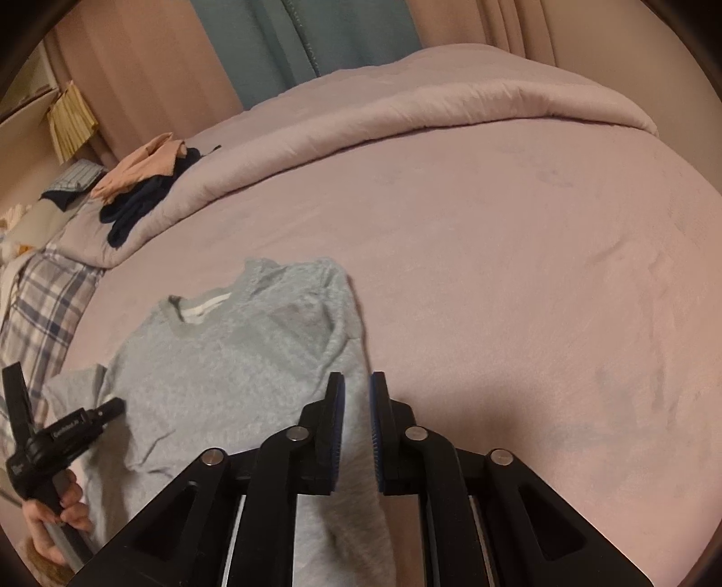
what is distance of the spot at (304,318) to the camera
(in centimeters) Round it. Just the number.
19
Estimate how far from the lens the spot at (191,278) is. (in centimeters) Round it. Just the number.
34
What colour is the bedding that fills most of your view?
Pale pink
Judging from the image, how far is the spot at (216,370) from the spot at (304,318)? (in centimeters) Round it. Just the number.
11
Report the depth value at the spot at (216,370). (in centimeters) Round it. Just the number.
22
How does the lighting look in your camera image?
Warm, fairly dim indoor light
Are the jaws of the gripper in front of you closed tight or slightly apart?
The jaws are slightly apart, with a narrow gap between them.
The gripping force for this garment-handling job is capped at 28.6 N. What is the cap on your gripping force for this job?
28.6 N
